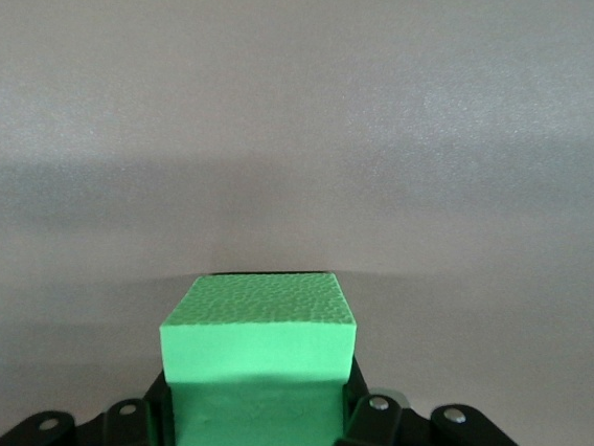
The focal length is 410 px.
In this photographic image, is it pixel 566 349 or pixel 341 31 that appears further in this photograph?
pixel 566 349

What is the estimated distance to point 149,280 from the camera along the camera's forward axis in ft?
0.61

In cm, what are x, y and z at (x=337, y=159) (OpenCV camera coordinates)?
(1.8, -2.8, 18.0)

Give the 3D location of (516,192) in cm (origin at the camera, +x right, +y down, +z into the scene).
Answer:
(9.9, -1.4, 18.4)

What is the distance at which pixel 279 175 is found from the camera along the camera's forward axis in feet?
0.59

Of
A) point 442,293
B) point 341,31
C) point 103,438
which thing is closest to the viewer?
point 103,438

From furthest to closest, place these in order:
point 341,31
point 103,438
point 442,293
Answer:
point 442,293, point 341,31, point 103,438

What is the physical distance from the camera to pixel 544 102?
0.582ft

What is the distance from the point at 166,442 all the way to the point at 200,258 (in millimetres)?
81

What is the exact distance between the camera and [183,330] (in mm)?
121

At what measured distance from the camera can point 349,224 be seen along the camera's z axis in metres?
0.18

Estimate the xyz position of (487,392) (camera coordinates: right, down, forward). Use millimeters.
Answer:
(94, 83, 200)

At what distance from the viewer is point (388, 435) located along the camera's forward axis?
0.10m

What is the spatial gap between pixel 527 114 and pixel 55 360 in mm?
247

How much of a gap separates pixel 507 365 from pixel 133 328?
181 mm

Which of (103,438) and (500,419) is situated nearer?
(103,438)

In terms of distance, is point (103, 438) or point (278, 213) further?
point (278, 213)

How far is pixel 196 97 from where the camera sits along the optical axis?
0.572ft

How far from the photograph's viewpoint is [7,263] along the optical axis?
185mm

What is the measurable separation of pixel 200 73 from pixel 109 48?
40 millimetres

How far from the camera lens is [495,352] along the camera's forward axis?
19.6 cm

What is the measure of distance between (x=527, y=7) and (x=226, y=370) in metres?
0.19

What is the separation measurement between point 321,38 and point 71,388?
0.664 feet
